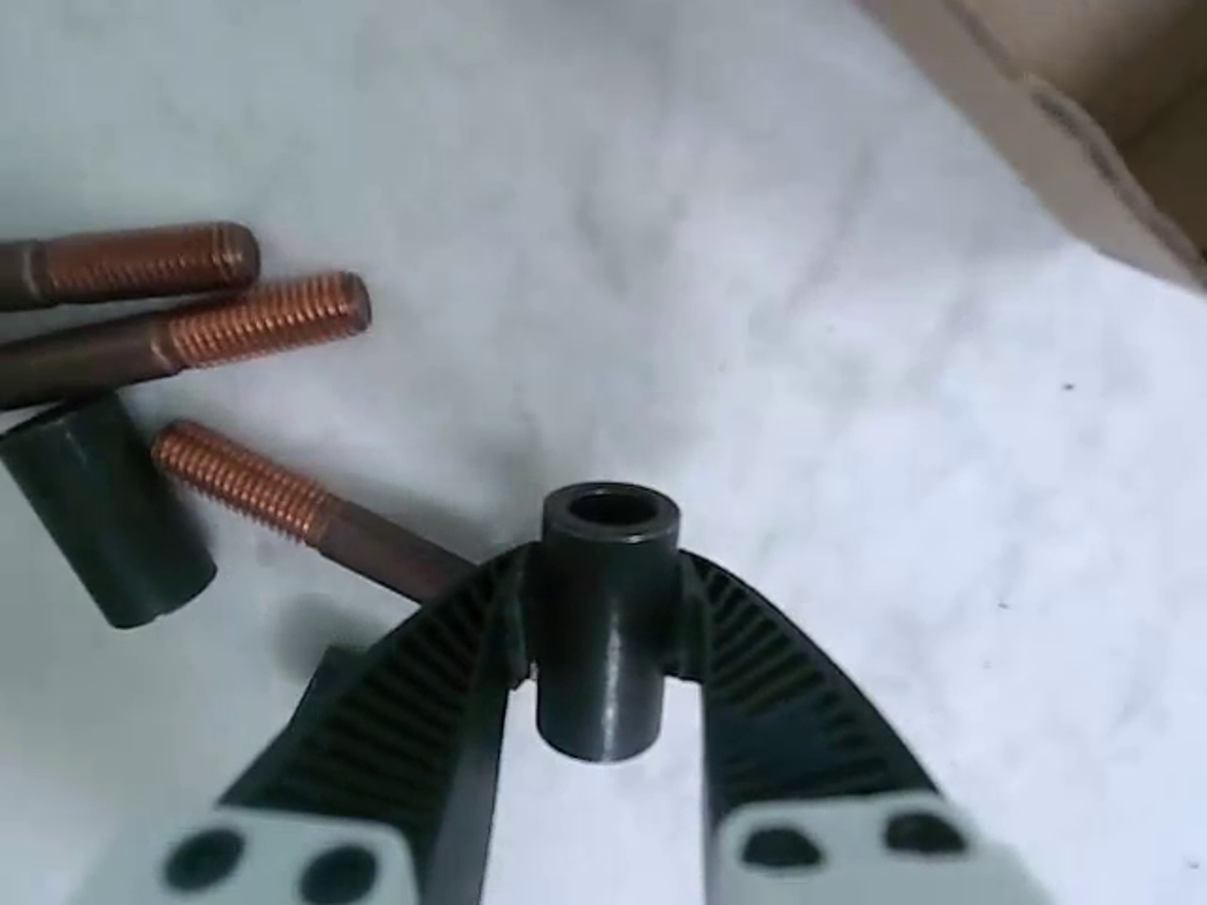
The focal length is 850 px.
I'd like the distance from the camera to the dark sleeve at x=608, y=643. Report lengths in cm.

About 11.8 centimeters from the camera.

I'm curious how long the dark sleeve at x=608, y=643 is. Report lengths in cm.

Around 4.1 centimeters, longest side.

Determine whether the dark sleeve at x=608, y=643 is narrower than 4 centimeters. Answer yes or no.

Yes.

